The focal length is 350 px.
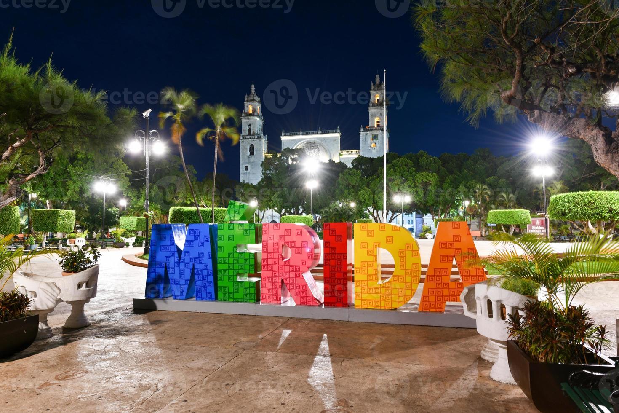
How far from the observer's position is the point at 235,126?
2331 cm

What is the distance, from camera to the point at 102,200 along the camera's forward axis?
40.2m

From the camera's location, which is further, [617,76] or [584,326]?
[617,76]

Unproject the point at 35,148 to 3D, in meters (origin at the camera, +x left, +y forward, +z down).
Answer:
(11.23, 14.38, -2.37)

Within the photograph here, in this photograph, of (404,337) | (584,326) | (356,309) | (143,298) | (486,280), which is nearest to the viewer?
(584,326)

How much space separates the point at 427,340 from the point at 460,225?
1.97 m

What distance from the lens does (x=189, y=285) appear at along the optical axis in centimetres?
704

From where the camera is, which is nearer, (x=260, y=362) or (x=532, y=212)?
(x=260, y=362)

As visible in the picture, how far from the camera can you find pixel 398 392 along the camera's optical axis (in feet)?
11.1

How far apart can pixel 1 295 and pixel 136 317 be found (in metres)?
2.27

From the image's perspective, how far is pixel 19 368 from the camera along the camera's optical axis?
156 inches

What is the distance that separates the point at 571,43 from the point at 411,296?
6975mm

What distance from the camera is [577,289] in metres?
3.27

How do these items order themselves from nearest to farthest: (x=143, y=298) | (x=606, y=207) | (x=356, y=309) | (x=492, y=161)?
(x=356, y=309), (x=143, y=298), (x=606, y=207), (x=492, y=161)

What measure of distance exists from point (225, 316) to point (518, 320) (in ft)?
15.4

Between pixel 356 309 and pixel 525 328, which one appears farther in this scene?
pixel 356 309

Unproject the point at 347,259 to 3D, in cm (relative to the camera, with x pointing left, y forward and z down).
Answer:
(-67, 615, 92)

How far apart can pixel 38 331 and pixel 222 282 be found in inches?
111

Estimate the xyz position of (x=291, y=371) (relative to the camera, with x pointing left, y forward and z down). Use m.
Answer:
(0.20, 3.87, 1.82)

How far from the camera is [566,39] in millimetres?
8508

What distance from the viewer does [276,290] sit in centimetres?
641

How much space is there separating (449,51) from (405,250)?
576 cm

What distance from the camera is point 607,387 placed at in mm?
2533
